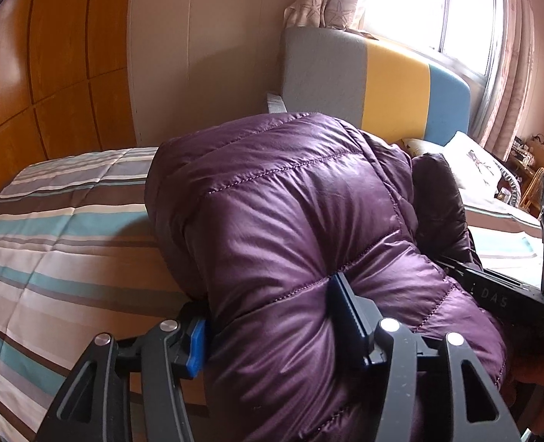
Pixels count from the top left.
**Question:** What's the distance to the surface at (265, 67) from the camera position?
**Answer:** 41.7 inches

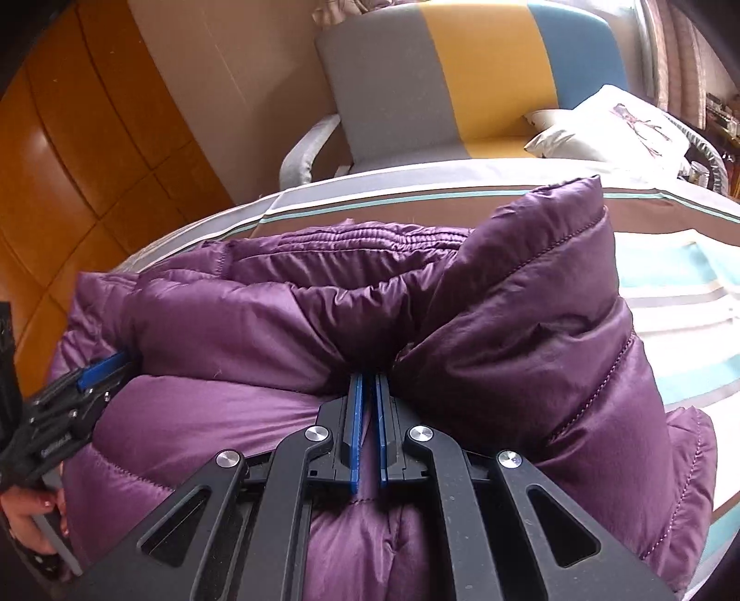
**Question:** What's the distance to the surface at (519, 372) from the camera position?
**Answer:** 2.9 inches

